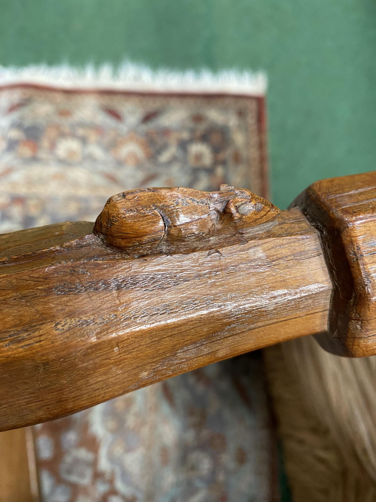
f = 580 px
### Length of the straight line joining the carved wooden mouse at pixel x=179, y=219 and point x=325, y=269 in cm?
4.3 cm

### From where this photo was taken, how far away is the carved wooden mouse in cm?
14.5 cm

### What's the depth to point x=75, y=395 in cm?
14.0 cm

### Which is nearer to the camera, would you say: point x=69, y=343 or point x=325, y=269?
point x=69, y=343

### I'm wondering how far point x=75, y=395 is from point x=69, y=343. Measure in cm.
1.4 cm

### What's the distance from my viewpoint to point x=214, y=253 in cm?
15.2 cm

